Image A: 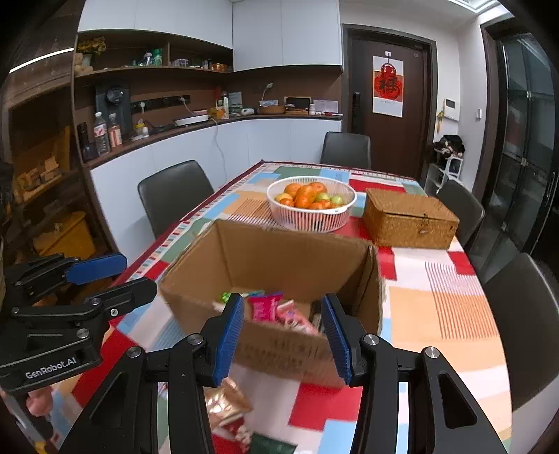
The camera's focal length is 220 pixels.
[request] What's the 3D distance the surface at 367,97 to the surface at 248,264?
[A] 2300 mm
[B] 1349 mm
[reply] [A]
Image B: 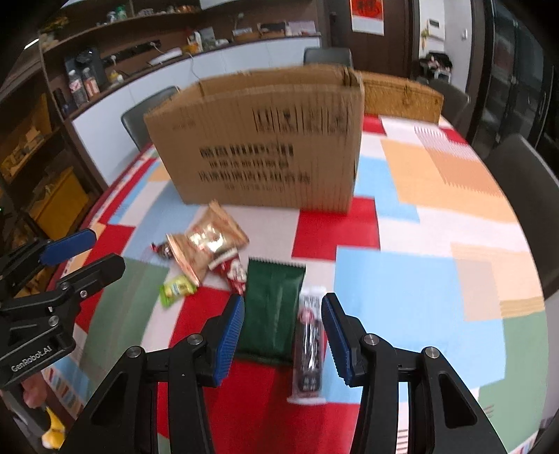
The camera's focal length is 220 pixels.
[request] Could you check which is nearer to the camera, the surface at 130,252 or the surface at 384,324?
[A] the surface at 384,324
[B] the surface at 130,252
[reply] [A]
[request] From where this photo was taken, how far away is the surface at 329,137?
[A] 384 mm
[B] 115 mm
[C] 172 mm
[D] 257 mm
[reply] [C]
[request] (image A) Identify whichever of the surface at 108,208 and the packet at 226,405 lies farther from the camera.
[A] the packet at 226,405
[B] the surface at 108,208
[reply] [B]
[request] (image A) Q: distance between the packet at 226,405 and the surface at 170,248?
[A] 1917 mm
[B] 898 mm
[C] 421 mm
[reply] [C]
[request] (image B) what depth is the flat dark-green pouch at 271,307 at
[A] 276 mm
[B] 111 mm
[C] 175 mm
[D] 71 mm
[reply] [C]
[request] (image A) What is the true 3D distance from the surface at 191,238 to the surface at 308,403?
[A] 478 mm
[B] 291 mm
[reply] [A]
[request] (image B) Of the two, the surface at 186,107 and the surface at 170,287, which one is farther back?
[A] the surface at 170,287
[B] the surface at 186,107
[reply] [A]
